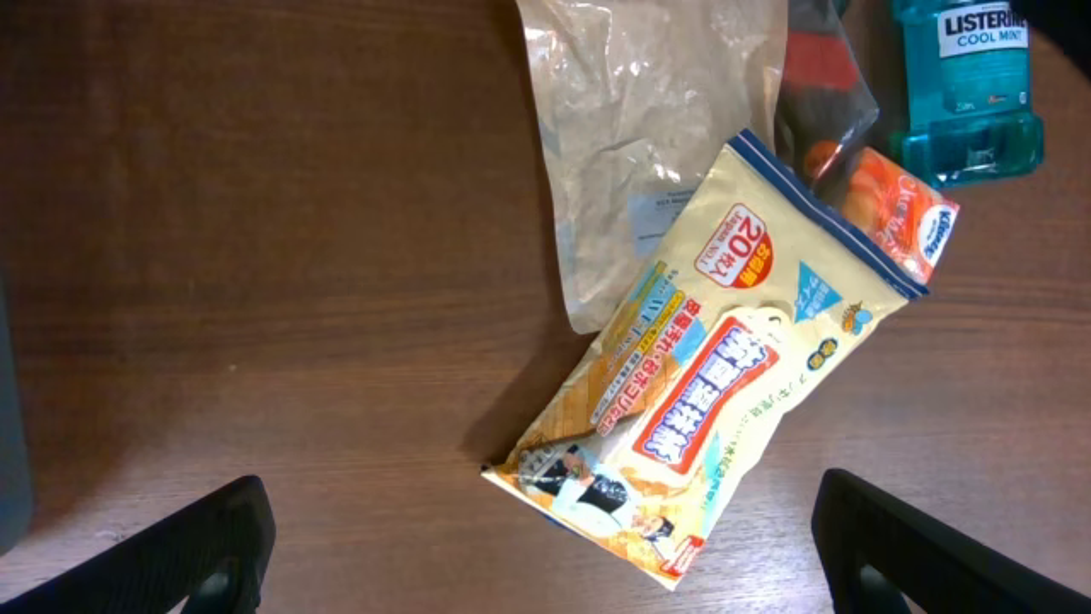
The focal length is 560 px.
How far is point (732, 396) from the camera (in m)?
0.287
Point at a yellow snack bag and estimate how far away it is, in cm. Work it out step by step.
Pixel: (767, 289)
Endpoints: (563, 525), (833, 210)
Span in pixels = √((833 - 563)² + (525 - 210)²) = 415 px
Real span ≈ 21.4 cm
Distance = focal length · real span / span in pixels = 560 · 21.4 / 415 = 28.9 cm
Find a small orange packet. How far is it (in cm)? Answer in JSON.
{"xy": [904, 214], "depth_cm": 31.2}
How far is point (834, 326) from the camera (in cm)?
28.7
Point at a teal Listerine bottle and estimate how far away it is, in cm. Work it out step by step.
Pixel: (975, 139)
Endpoints: (908, 93), (1029, 92)
Span in pixels = √((1029 - 908)² + (93 - 92)²) = 121 px
Real span ≈ 6.5 cm
Distance = focal length · real span / span in pixels = 560 · 6.5 / 121 = 30.1 cm
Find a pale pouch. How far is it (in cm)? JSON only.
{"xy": [653, 69], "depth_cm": 28.5}
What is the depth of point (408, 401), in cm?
30.2
